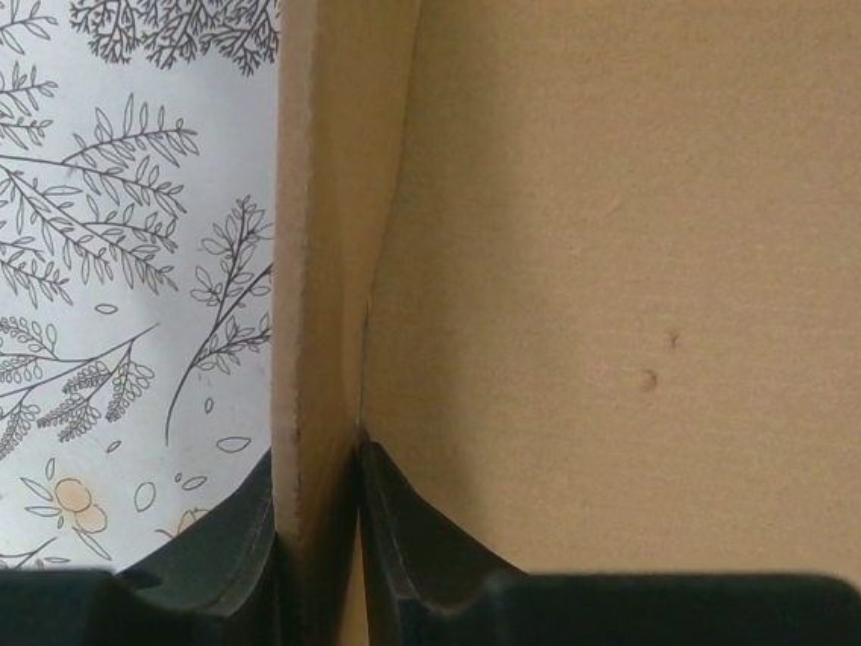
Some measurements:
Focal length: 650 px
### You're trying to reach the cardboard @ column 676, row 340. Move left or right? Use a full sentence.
The lateral correction needed for the cardboard @ column 676, row 340 is to the right.

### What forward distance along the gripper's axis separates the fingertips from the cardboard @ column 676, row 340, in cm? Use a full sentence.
For the fingertips to be even with the cardboard @ column 676, row 340, the arm must advance 0.6 centimeters.

